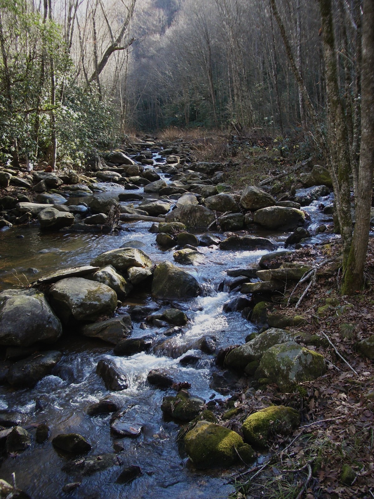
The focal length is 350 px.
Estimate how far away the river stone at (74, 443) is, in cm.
313.1
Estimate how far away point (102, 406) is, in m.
3.656
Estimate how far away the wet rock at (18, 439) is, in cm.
317.6
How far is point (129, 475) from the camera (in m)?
2.832
